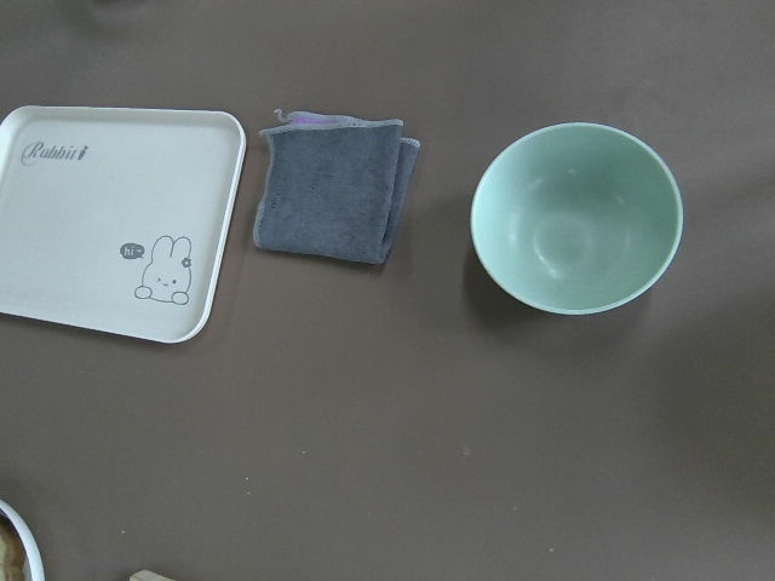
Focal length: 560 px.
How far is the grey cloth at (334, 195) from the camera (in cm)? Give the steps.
Real size ≈ 12.7 cm
Edge pixels: (329, 256), (342, 116)
Size in pixels = √((342 - 329)² + (256 - 116)²) = 141 px
Distance from the camera = focal length × real size / size in pixels = 560 × 12.7 / 141 = 50.4 cm
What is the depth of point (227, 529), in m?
0.456
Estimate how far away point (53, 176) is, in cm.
58.5
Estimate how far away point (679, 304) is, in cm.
39.9
